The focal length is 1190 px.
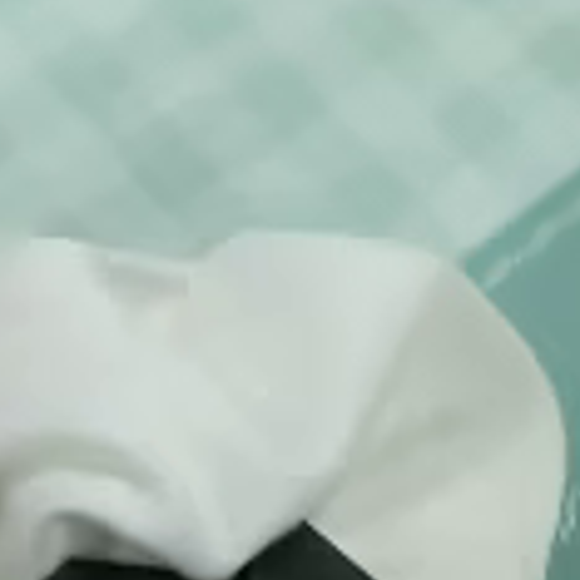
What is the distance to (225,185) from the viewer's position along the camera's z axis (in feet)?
2.050

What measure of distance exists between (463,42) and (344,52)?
0.230 feet

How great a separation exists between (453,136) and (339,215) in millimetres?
84

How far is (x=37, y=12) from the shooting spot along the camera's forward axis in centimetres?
65.2

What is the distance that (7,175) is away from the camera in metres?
0.609

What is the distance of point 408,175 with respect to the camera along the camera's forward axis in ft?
2.120

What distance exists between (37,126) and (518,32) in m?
0.280

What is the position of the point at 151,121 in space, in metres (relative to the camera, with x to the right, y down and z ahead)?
(-0.074, -0.090, 0.635)

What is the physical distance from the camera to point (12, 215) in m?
0.600

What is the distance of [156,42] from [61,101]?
0.064m

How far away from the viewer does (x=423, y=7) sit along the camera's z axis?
27.23 inches

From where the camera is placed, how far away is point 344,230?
62.7 cm

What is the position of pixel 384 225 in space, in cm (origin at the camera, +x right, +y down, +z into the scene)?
(4.9, -3.4, 63.2)

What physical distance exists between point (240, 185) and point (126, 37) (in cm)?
10.9

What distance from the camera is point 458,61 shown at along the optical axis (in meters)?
0.681

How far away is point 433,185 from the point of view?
25.44 inches

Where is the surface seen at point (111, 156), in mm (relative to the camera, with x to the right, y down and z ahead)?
(-93, -70, 622)

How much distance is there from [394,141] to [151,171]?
0.134m
